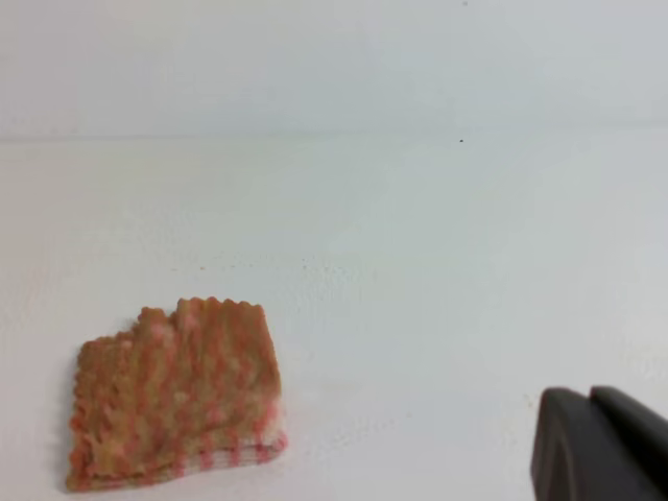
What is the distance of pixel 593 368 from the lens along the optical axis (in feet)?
1.193

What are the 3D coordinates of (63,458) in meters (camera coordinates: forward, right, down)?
(0.313, -0.127, 0.093)

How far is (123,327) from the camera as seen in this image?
38.1cm

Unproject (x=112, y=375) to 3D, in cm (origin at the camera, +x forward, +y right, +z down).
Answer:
(33.8, -11.1, 5.6)

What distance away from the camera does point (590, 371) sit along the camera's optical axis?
0.363 m

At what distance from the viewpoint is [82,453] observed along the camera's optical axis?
0.309 metres

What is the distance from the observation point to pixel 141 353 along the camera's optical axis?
34.8 cm

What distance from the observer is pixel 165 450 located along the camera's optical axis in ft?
0.990

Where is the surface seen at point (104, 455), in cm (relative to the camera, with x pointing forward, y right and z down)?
(30.1, -10.3, 8.8)

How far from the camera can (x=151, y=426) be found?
313 mm

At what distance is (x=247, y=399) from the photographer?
326mm

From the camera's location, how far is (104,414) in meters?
0.319
